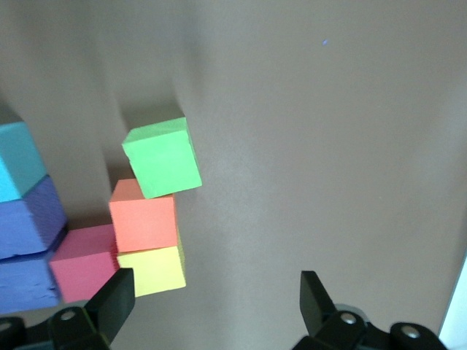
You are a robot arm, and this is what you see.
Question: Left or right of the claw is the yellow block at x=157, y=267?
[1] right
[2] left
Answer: 2

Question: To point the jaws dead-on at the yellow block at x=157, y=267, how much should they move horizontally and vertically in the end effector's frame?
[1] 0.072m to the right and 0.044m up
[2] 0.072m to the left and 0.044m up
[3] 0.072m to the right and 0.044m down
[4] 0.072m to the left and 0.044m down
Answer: 4

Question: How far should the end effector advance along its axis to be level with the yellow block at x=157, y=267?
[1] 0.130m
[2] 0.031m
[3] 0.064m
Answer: 1

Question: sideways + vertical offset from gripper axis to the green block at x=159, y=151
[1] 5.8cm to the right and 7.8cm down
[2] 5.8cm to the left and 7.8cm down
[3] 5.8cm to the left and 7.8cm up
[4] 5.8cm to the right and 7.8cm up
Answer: 3

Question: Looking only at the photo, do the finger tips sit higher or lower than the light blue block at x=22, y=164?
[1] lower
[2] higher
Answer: 1

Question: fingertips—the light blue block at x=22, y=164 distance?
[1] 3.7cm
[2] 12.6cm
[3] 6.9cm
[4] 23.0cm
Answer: 4

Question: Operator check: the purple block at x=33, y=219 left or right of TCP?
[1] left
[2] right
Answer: 1

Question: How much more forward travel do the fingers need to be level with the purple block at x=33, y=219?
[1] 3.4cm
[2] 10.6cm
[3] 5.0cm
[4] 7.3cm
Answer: 2

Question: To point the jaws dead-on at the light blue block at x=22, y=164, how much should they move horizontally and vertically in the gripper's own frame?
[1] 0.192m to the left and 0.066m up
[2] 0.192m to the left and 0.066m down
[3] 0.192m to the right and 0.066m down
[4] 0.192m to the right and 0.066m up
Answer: 1

